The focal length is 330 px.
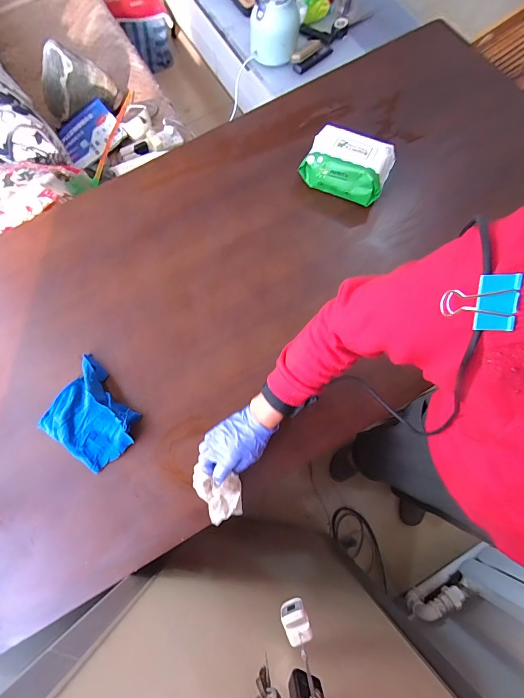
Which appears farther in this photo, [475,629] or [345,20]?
[345,20]

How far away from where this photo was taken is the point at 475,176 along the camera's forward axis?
0.83 metres

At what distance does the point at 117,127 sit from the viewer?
1.24 meters

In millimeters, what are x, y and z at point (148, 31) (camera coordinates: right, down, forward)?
(-598, -1626, 1789)

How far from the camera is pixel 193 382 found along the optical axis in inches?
25.11

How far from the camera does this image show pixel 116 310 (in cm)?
67.5

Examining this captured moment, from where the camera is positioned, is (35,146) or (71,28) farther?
(71,28)

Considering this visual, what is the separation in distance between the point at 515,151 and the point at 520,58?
0.57 m

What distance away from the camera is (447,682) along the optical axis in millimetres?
392

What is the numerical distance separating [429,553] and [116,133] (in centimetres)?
195.0

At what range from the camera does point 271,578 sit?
62.0 cm

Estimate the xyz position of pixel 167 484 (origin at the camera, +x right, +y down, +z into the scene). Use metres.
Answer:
(-0.176, 0.251, 0.575)

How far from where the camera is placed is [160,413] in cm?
61.7

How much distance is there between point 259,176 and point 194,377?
50.6 cm

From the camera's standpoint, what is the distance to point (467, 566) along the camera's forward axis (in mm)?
960

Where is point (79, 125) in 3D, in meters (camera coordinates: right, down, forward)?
(-0.678, -0.812, 1.233)

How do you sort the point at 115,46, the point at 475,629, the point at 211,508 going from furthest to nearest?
the point at 115,46 → the point at 475,629 → the point at 211,508

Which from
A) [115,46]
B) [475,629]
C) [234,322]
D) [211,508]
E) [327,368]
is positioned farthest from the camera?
[115,46]

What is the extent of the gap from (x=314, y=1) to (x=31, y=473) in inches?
77.77

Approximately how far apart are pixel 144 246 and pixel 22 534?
2.019ft

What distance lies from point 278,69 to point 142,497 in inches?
64.22

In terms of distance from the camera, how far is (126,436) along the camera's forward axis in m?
0.58

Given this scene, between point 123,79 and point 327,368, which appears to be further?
point 123,79
